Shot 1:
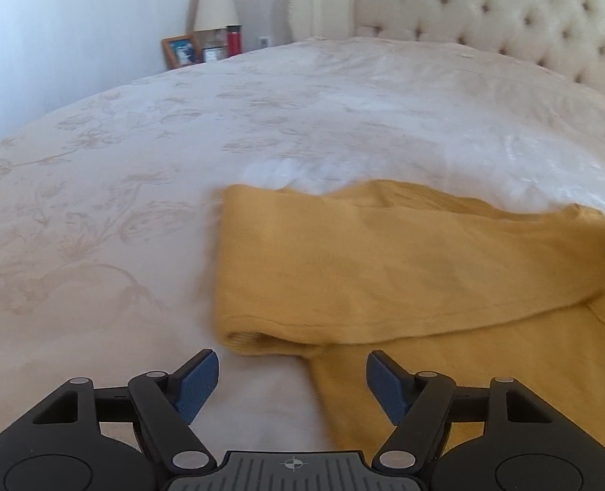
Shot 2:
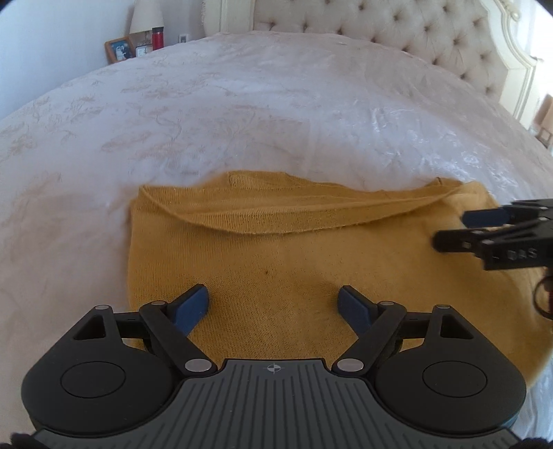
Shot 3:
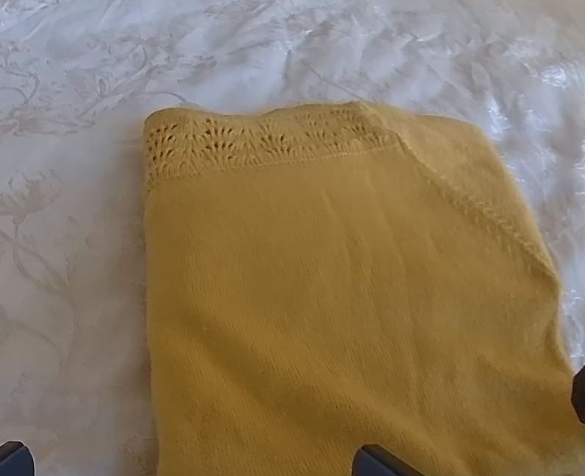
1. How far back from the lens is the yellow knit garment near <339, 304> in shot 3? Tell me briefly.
Looks like 0.246 metres.
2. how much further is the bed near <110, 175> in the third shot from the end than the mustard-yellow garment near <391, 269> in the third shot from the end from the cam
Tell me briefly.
Something like 0.095 metres.
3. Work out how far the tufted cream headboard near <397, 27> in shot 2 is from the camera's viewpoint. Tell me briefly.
Close to 0.780 metres.
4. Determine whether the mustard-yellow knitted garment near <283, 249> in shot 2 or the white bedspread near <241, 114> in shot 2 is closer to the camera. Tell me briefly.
Going with the mustard-yellow knitted garment.
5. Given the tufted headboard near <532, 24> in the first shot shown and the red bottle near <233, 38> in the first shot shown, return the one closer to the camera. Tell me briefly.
Looks like the tufted headboard.
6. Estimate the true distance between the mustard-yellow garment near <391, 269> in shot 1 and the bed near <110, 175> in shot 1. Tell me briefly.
Roughly 0.272 metres in a straight line.
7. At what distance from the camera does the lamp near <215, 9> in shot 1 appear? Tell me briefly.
Close to 1.204 metres.
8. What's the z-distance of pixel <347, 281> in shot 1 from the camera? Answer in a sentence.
I'd estimate 0.196 metres.
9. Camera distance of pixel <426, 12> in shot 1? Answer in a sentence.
That's 1.000 metres.
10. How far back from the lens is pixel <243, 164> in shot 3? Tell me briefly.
Around 0.310 metres.
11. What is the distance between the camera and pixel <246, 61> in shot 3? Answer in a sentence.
It's about 0.452 metres away.
